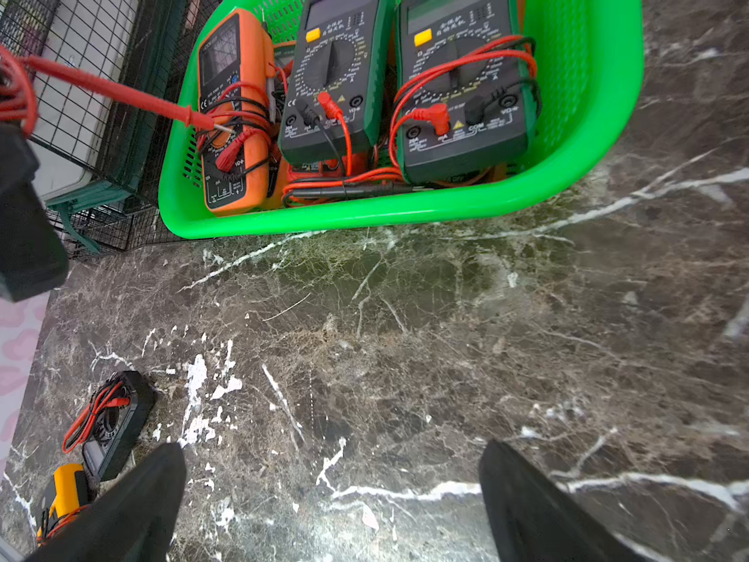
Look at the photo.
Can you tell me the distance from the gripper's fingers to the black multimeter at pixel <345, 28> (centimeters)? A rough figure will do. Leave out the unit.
29

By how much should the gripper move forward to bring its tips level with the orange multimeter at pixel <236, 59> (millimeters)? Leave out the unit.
284

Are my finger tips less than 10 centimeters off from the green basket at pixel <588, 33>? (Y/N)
N

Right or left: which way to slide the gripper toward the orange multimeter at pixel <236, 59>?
left

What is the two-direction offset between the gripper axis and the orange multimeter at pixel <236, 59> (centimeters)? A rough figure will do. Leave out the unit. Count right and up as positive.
(-9, 13)

